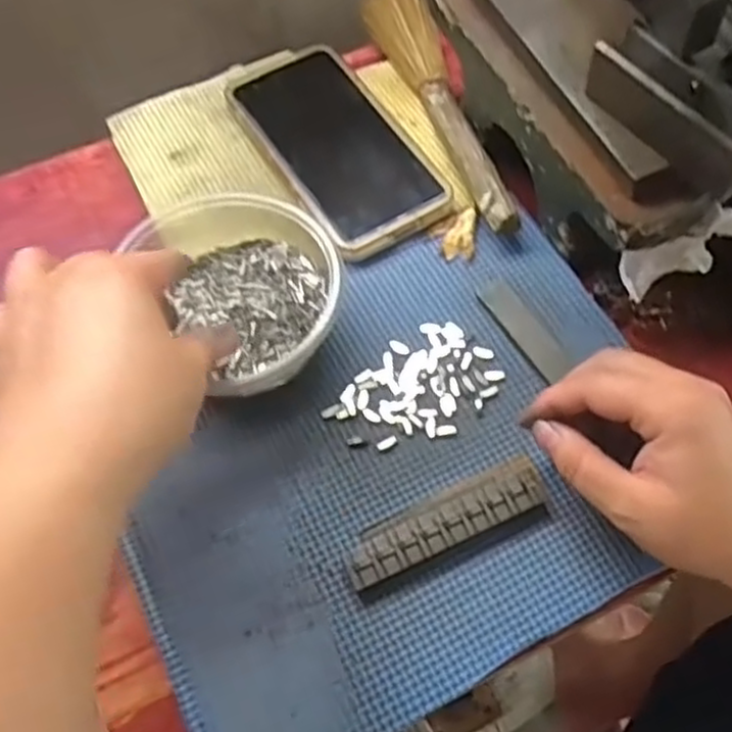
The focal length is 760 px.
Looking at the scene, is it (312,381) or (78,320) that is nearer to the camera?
(78,320)

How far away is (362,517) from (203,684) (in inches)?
4.04

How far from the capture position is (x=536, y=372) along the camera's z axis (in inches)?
15.42

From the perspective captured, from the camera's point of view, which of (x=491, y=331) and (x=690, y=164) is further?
(x=491, y=331)

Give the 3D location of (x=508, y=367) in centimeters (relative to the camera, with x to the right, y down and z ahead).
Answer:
(7.6, 0.1, 39.6)

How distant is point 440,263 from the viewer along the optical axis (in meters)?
0.434

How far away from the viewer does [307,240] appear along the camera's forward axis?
0.404 metres

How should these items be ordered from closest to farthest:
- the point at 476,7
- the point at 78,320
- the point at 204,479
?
the point at 78,320
the point at 204,479
the point at 476,7

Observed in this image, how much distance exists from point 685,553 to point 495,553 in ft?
0.287

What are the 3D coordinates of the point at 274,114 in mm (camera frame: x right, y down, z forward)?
(-54, -151, 487)

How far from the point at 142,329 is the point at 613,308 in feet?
0.837

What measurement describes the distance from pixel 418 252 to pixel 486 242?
0.040 m

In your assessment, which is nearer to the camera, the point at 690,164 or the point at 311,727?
the point at 311,727

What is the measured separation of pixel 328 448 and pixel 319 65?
0.857 feet

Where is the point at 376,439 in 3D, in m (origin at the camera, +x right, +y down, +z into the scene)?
(0.005, 0.038, 0.382)

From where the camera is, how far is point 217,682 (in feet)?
1.090

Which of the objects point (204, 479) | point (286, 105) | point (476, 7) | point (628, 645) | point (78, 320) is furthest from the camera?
point (628, 645)

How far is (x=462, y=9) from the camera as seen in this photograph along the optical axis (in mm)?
444

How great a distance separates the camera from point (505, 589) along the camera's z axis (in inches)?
13.48

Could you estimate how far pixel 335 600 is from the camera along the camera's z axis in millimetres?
343

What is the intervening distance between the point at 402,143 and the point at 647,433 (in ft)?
0.812

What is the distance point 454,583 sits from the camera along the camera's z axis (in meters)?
0.344

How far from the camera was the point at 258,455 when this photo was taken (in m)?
0.386
